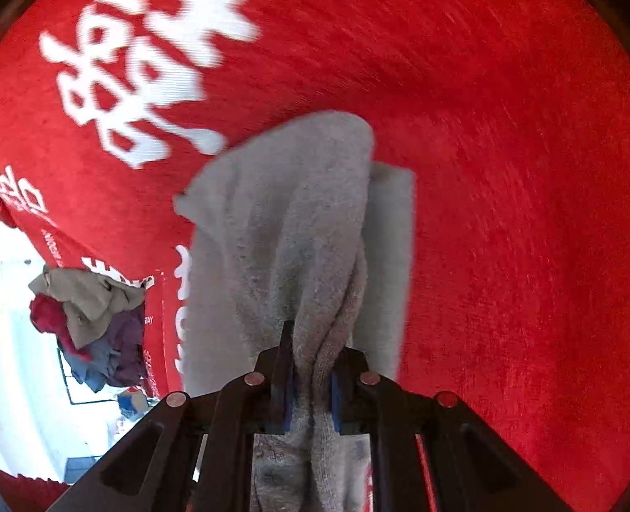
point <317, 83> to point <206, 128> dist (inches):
3.6
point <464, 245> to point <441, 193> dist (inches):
1.4
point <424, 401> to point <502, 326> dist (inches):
3.1
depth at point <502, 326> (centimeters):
10.8
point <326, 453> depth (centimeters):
9.4
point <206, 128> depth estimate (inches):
6.5
